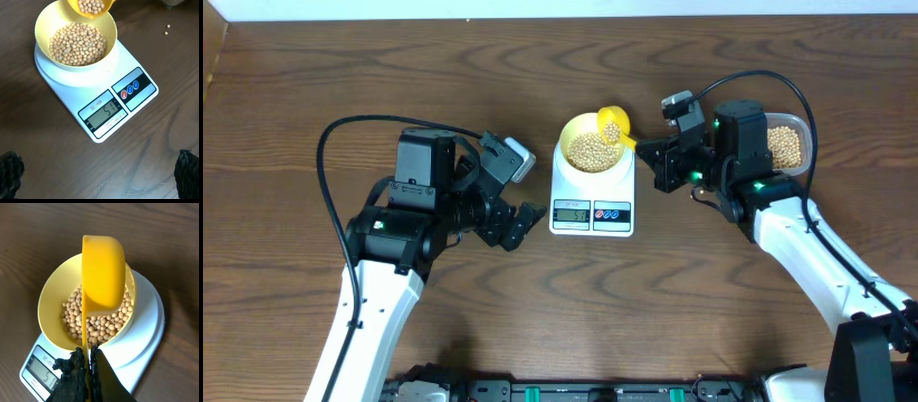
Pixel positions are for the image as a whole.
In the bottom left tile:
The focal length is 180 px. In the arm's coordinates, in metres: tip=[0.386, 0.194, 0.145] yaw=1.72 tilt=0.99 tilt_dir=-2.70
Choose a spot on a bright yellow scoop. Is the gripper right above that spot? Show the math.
Bright yellow scoop: at (101, 268)
Spot straight below the gripper: (129, 384)
Error right in the image ≈ 0.017 m, after correcting for the viewing angle (in raw pixels, the point is left of the landing spot)
Error up in the image ≈ 0.056 m
Image right, in the arm's axes = (cos(yaw), sin(yaw)) = (cos(1.72), sin(1.72)) = (-0.149, 0.989)
Image up, in the arm's axes = (-sin(yaw), cos(yaw)) = (-0.989, -0.149)
Move = error right × image right + error up × image up = 0.017 × (-0.149, 0.989) + 0.056 × (-0.989, -0.149) = (-0.058, 0.008) m
Target = tip + move = (0.386, 0.194) + (-0.058, 0.008) = (0.328, 0.202) m
Distance to move = √((-0.058)² + 0.008²) = 0.059 m
Lined up (within 0.02 m)? 0.059 ≥ 0.02, so no
